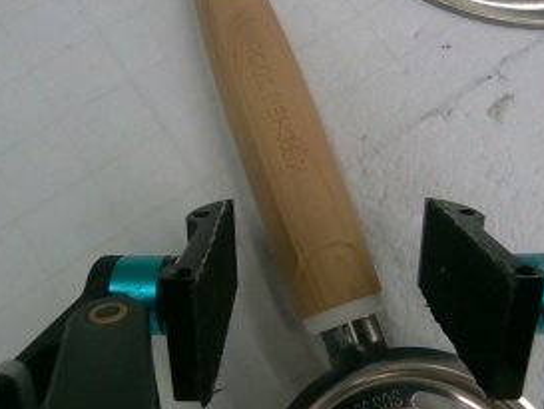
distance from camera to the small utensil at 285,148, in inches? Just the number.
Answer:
4.2
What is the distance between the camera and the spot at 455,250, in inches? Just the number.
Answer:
3.0
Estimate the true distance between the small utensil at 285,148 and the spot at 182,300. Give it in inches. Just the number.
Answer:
2.0
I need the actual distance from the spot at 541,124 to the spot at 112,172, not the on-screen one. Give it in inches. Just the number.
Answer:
5.0
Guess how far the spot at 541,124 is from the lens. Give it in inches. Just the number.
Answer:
5.1
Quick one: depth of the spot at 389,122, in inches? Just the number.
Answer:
5.0
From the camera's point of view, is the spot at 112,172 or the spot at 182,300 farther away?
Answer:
spot at 112,172
